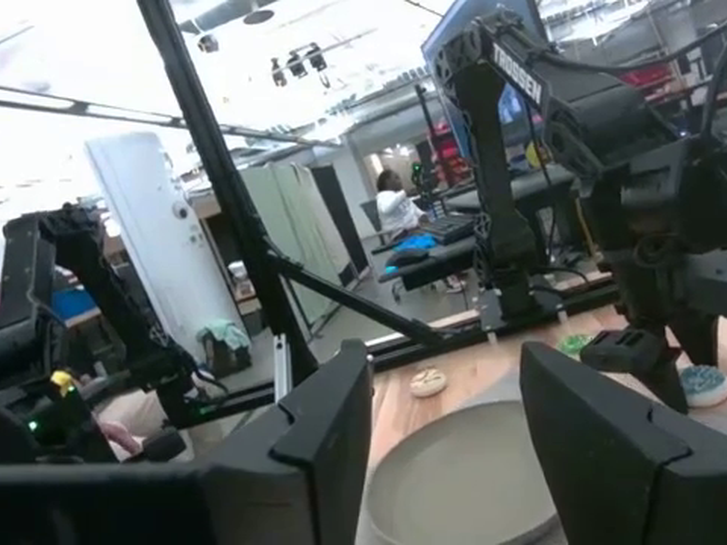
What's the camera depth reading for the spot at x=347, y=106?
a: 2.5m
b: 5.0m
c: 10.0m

b: 5.0m

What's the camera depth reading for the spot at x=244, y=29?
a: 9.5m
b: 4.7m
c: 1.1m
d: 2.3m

b: 4.7m

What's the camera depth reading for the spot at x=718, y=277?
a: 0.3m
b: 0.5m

a: 0.3m

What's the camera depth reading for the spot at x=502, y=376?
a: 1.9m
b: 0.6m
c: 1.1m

b: 0.6m

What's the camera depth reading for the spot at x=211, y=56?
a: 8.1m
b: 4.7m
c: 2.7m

b: 4.7m

